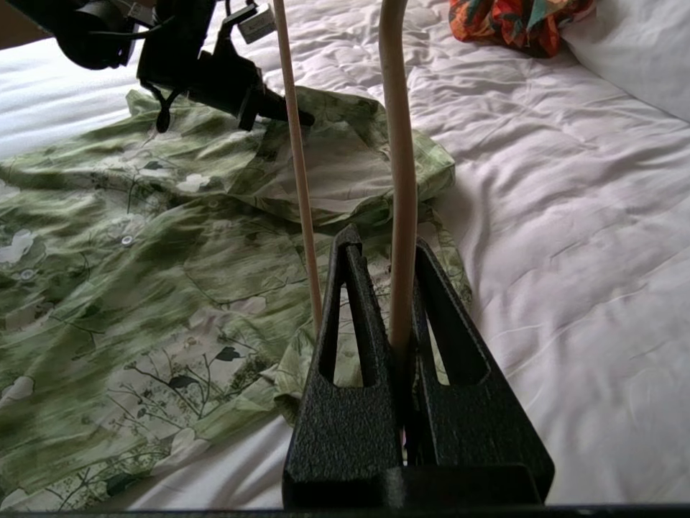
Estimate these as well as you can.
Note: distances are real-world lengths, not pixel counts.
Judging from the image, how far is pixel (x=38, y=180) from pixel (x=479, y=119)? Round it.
around 59 cm
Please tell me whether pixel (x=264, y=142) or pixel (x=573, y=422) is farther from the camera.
pixel (x=264, y=142)
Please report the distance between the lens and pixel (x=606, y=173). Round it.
around 56 cm
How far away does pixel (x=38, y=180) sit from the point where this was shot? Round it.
around 57 cm
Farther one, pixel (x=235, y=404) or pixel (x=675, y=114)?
pixel (x=675, y=114)
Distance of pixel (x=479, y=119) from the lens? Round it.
around 65 cm
